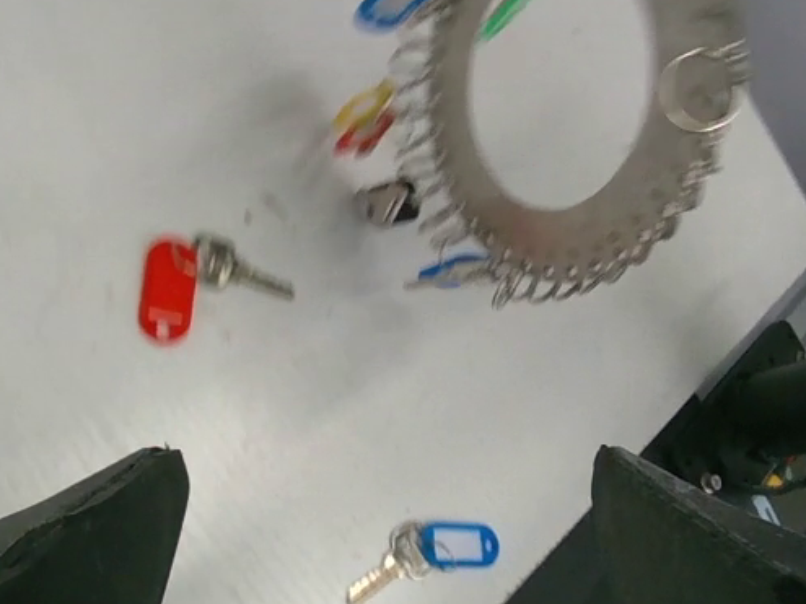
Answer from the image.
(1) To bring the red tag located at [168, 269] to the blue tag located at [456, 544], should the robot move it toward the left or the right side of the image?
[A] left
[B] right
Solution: B
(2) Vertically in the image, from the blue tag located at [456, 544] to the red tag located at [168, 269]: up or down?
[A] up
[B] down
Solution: A
